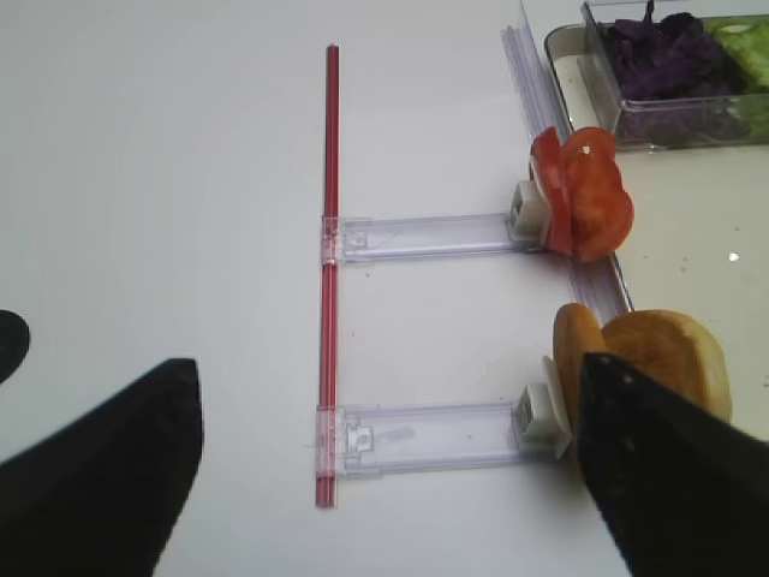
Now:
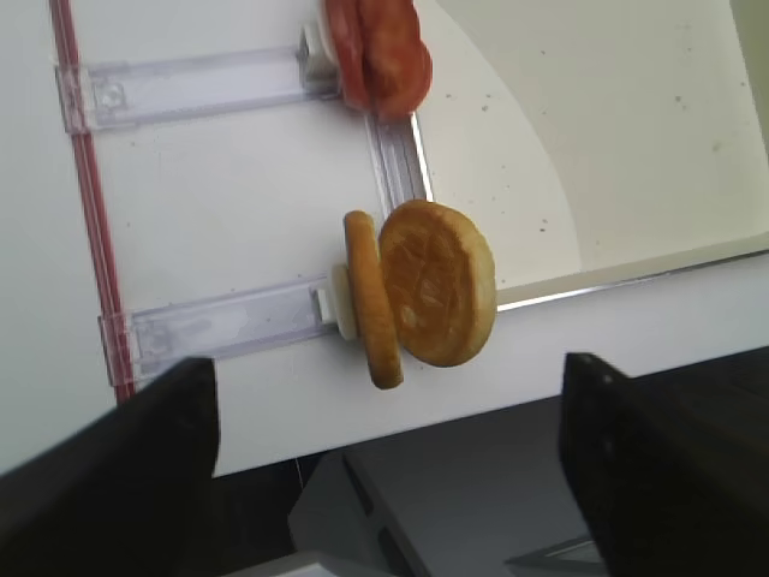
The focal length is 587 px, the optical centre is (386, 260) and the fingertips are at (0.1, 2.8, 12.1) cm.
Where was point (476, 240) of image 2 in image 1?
[699, 329]
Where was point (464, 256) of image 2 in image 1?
[687, 343]
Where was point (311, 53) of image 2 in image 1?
[525, 202]
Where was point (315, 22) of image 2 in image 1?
[530, 178]
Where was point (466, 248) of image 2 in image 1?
[690, 333]
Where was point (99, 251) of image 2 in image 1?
[326, 354]
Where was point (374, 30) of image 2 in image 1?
[577, 189]
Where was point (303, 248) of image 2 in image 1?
[505, 373]
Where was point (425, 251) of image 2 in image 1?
[641, 354]
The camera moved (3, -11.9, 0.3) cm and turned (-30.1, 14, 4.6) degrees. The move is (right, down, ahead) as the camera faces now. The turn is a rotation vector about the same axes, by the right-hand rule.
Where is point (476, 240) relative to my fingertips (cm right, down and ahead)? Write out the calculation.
Match in image 1: (699, 329)
Lens distortion: small
Corrected for the turn = (699, 329) rotated by (30.1, -14, -4.6) degrees = (541, -7)
Shift in y = -7 - 240 = -247 px
Pixels from centre = -7 - 260 = -267 px
Depth = (focal length · move down - pixels from centre · move ahead) / shift = (587 · (-11.9) - (-267) · 0.3) / (-247) = (-6985.3 - (-80.1)) / (-247) = -6905.2 / (-247) = 28.0 cm
Right of the camera = (x - centre x) · depth / focal length = (476 - 386) · 28.0 / 587 = 4.3 cm
Down from the camera = (y - centre y) · depth / focal length = (240 - 260) · 28.0 / 587 = -1.0 cm
Offset = (right, down, depth) - fingertips = (4.3, -1.0, 28.0) - (0.1, 2.8, 12.1) = (4.2, -3.8, 15.9) cm
Between the fingers? no
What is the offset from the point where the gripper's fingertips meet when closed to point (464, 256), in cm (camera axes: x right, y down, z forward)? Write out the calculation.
Match in image 1: (687, 343)
Lens distortion: small
Corrected for the turn = (687, 343) rotated by (30.1, -14, -4.6) degrees = (529, 9)
Shift in y = 9 - 256 = -247 px
Pixels from centre = 9 - 260 = -251 px
Depth = (focal length · move down - pixels from centre · move ahead) / shift = (587 · (-11.9) - (-251) · 0.3) / (-247) = (-6985.3 - (-75.3)) / (-247) = -6910 / (-247) = 28.0 cm
Right of the camera = (x - centre x) · depth / focal length = (464 - 386) · 28.0 / 587 = 3.7 cm
Down from the camera = (y - centre y) · depth / focal length = (256 - 260) · 28.0 / 587 = -0.2 cm
Offset = (right, down, depth) - fingertips = (3.7, -0.2, 28.0) - (0.1, 2.8, 12.1) = (3.6, -3.0, 15.9) cm
Between the fingers? no
